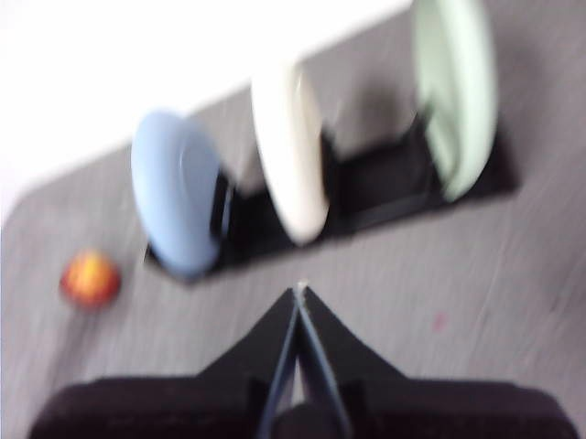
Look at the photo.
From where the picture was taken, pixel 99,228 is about 75.0 centimeters away.
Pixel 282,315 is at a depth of 10.7 centimeters.
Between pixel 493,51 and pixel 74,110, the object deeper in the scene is pixel 74,110.
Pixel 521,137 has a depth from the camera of 42.1 centimeters.
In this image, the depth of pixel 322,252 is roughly 46.9 centimeters.
